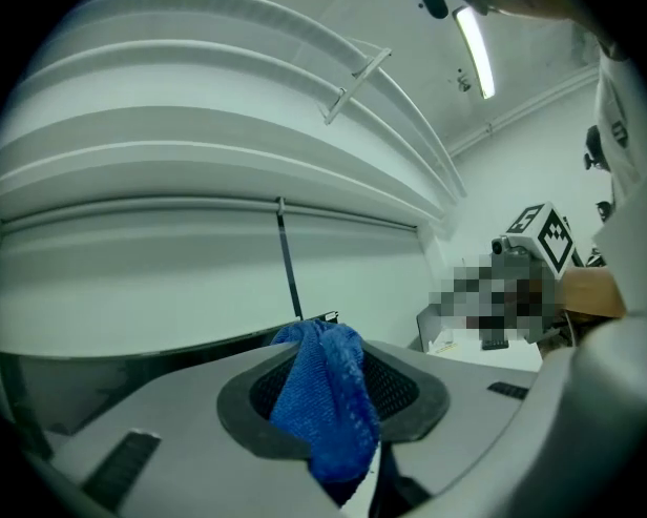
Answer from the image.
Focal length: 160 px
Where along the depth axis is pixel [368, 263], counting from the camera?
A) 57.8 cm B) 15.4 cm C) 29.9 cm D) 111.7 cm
D

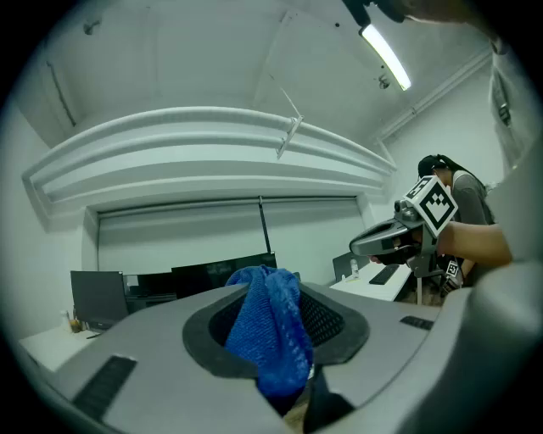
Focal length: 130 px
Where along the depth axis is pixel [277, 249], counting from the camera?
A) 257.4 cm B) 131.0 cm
B

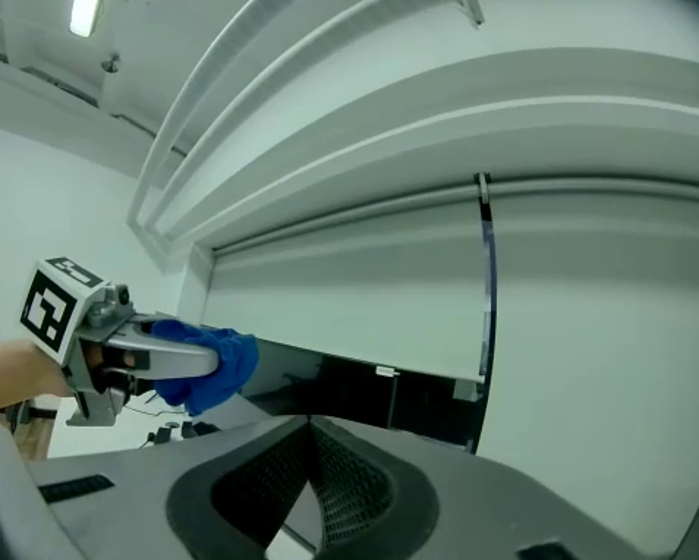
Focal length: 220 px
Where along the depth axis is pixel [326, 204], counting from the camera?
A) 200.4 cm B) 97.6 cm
B

